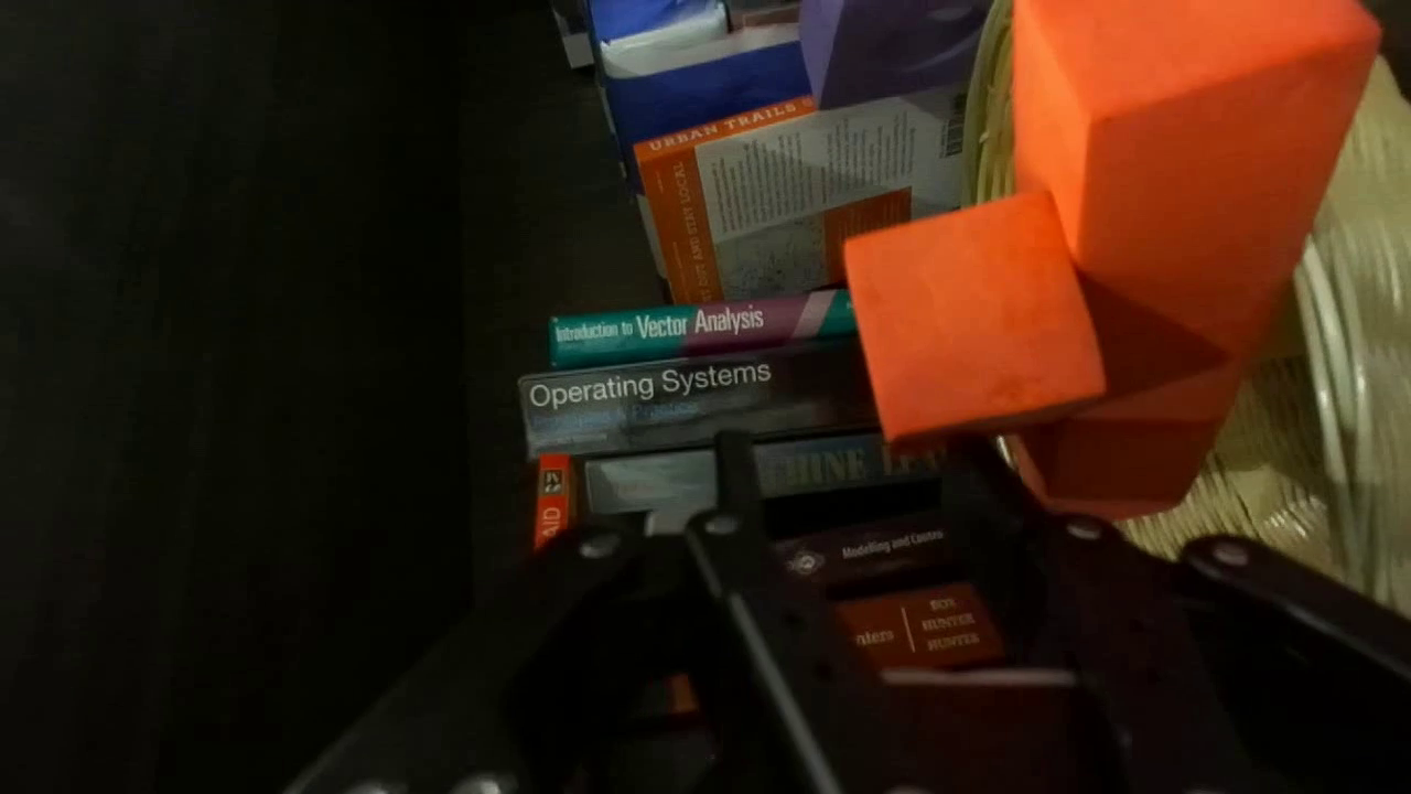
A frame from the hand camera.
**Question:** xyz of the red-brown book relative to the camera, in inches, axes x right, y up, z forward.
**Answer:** (3.1, -3.4, 11.8)

